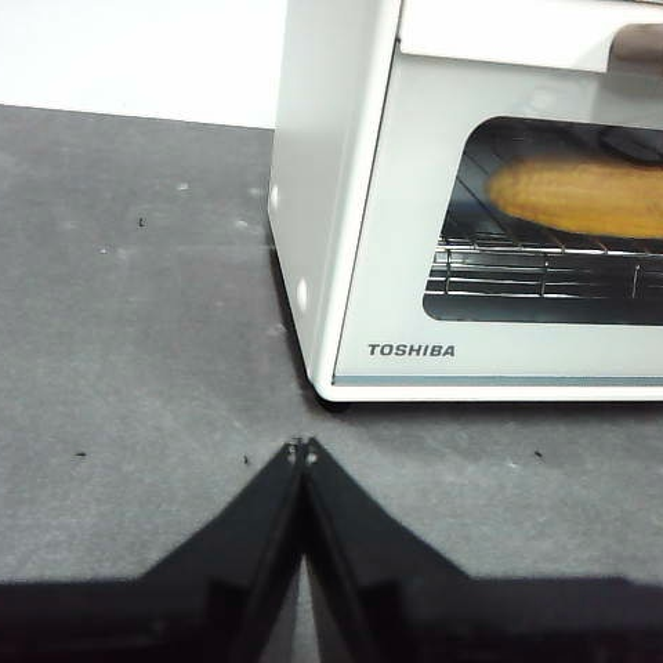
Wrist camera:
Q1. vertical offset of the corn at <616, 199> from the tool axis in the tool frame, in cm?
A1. It's 3.2 centimeters up in the gripper's frame.

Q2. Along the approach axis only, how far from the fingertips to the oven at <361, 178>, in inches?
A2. 5.1 inches ahead.

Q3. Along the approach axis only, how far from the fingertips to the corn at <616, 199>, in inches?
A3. 6.0 inches ahead.

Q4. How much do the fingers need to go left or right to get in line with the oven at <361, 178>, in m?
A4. Estimate: 0.021 meters right.

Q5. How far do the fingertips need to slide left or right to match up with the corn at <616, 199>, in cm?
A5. 12.6 centimeters right, roughly.

